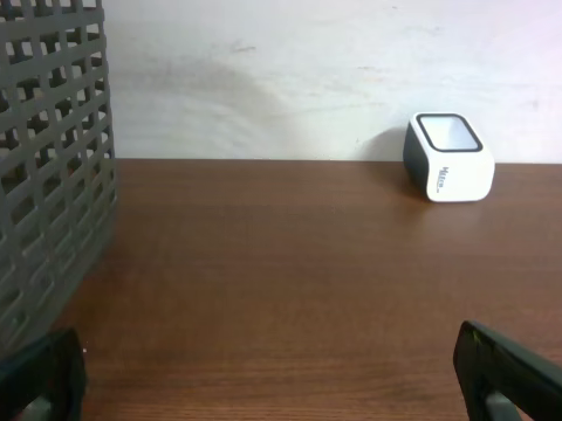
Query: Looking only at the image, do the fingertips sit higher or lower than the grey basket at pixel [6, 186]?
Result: In the image, the fingertips appear lower than the grey basket at pixel [6, 186].
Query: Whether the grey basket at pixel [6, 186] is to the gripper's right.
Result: no
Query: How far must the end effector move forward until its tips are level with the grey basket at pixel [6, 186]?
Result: Still 14.2 centimeters.
